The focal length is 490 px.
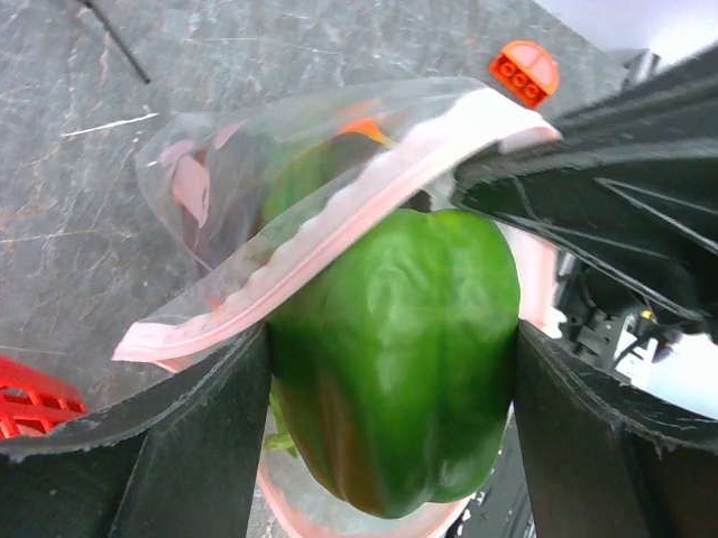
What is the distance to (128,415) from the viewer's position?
0.083 m

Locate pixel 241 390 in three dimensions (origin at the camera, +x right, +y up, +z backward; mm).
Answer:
(-27, -28, -114)

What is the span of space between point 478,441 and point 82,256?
0.337 metres

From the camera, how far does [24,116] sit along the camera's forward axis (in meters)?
0.379

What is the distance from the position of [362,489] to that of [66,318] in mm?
309

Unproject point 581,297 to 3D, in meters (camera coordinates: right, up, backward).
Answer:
(0.213, -0.027, -0.447)

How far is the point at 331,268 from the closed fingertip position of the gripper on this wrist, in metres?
0.038

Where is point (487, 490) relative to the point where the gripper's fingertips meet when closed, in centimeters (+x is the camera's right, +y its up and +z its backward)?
(9.8, -16.7, -24.9)

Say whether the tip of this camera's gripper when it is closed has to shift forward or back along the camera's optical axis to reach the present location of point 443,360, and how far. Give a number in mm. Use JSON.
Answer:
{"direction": "back", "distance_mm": 27}

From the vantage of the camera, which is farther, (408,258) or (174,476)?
(408,258)

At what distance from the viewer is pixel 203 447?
9.3 centimetres

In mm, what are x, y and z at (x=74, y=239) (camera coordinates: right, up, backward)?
(-206, 22, -369)

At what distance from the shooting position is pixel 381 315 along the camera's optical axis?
116 mm

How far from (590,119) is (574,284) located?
0.376m

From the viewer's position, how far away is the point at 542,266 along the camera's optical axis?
0.152 m

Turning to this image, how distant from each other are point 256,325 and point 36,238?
1.002 feet

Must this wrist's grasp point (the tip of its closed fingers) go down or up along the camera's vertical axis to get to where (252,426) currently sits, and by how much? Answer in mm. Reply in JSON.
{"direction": "down", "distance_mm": 20}

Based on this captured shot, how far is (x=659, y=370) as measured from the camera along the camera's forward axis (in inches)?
18.19

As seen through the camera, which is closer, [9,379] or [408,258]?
[408,258]

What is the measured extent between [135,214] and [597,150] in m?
0.355

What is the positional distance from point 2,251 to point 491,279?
36.7cm

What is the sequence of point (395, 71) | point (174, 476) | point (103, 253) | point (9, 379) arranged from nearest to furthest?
point (174, 476)
point (9, 379)
point (103, 253)
point (395, 71)

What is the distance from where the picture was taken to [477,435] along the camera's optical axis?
131 mm

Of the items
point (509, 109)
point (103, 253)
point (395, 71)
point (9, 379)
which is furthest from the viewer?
point (395, 71)

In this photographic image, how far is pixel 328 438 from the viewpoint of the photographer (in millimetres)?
132

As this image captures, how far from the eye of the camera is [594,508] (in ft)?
0.265

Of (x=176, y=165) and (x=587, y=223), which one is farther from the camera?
(x=176, y=165)
